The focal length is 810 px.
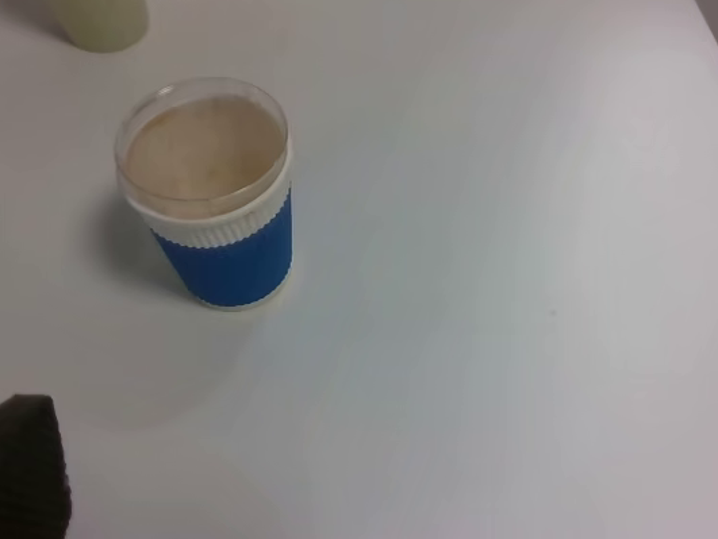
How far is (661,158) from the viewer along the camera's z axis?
45.4 centimetres

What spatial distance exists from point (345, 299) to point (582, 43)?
24.5cm

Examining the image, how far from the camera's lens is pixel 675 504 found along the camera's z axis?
0.335 meters

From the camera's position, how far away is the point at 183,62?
51.6cm

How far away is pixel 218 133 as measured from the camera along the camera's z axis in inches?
14.45

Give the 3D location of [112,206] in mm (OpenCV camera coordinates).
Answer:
(-133, -34, 445)

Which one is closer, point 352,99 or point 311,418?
point 311,418

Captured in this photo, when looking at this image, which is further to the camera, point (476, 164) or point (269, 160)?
point (476, 164)

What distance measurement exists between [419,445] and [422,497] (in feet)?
0.077

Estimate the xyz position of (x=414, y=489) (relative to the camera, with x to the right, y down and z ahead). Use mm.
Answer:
(23, 92, 343)

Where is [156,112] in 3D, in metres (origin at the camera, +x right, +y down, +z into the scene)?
(-0.088, -0.069, 0.359)

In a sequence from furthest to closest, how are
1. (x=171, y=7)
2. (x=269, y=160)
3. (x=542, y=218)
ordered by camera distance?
(x=171, y=7), (x=542, y=218), (x=269, y=160)

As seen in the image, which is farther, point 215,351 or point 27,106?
point 27,106

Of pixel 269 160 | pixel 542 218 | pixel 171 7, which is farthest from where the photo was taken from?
pixel 171 7

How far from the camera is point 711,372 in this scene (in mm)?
372

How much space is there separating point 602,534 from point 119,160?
0.814ft

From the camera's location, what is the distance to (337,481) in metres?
0.346

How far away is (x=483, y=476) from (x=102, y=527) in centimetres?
15.8

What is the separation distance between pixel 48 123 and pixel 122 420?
209 mm

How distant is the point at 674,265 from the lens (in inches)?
16.10

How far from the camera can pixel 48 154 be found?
47.0cm

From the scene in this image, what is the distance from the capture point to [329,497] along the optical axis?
34.2 cm

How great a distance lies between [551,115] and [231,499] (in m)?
0.283
